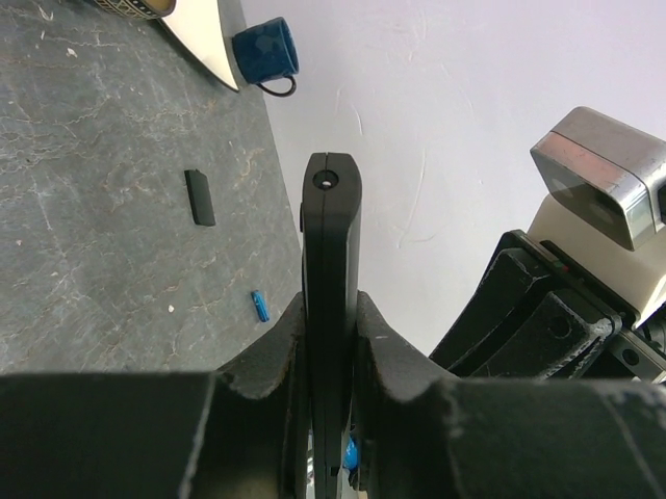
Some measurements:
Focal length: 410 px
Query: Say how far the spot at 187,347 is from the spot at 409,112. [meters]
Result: 0.613 meters.
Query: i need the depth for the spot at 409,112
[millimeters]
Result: 780 millimeters.
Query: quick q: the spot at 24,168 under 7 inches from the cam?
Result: No.
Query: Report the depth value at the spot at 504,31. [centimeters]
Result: 74.3 centimeters.
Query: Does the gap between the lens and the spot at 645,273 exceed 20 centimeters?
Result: No.
